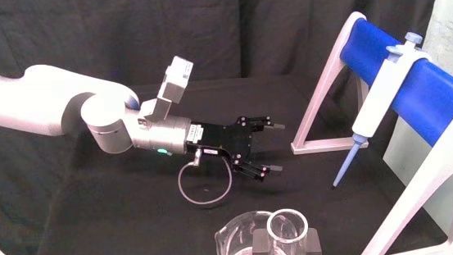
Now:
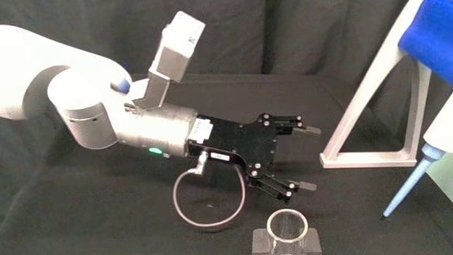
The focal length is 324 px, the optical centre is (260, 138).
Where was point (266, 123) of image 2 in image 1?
[243, 124]
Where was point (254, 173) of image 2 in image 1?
[236, 162]
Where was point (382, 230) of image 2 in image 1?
[338, 198]
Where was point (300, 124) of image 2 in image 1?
[269, 122]
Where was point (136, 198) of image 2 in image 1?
[148, 188]
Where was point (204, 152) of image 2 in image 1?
[198, 149]
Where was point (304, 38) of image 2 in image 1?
[275, 45]
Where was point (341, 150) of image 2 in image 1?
[306, 139]
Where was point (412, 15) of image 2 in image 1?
[347, 35]
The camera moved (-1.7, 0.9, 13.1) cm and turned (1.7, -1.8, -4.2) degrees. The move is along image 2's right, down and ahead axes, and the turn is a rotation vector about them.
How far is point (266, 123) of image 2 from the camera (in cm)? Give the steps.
Match in image 1: (243, 124)
Lens distortion: small
Without the rotation = (243, 124) rotated by (-1.7, 1.8, 4.2) degrees = (254, 133)
Parallax in x = 254 − 266 = -12 px
Pixels from centre = 254 − 260 = -6 px
Depth = (focal length × move right − pixels from centre × move ahead) ÷ parallax = (324 × (-1.7) − (-6) × 13.1) ÷ (-12) = (-550.8 − (-78.6)) ÷ (-12) = -472.2 ÷ (-12) = 39.4 cm
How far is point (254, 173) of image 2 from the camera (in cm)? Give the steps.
Match in image 1: (236, 162)
Lens distortion: small
Without the rotation = (236, 162) rotated by (-1.7, 1.8, 4.2) degrees = (244, 170)
Parallax in x = 244 − 254 = -10 px
Pixels from centre = 244 − 260 = -16 px
Depth = (focal length × move right − pixels from centre × move ahead) ÷ parallax = (324 × (-1.7) − (-16) × 13.1) ÷ (-10) = (-550.8 − (-209.6)) ÷ (-10) = -341.2 ÷ (-10) = 34.1 cm
